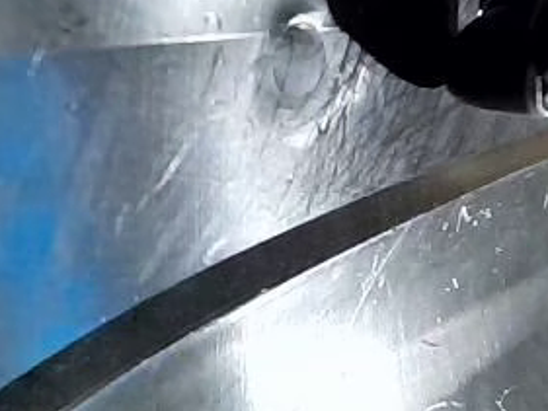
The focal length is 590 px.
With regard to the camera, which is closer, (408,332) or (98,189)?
(98,189)

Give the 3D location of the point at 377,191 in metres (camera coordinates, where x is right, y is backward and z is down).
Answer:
(0.019, -0.104, -0.003)

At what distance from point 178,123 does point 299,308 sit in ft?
0.116

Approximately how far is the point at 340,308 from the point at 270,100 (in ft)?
0.121

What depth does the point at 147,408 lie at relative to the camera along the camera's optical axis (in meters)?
0.079

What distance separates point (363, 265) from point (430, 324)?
0.070 feet

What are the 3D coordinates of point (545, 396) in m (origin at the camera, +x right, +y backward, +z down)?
(0.062, -0.135, 0.044)

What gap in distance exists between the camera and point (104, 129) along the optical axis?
0.076 meters

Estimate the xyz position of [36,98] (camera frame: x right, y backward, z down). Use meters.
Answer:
(-0.028, -0.071, -0.013)

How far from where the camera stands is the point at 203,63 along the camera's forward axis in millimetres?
82

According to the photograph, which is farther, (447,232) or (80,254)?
(447,232)

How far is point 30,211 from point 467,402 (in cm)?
9.2

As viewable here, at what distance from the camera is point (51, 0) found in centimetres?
7.1

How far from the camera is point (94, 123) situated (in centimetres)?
7.5

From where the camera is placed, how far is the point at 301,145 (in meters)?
0.093

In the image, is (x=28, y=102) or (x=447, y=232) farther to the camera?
(x=447, y=232)

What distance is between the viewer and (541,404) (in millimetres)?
134

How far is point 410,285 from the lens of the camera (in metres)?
0.109

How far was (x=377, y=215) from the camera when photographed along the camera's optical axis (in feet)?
0.343
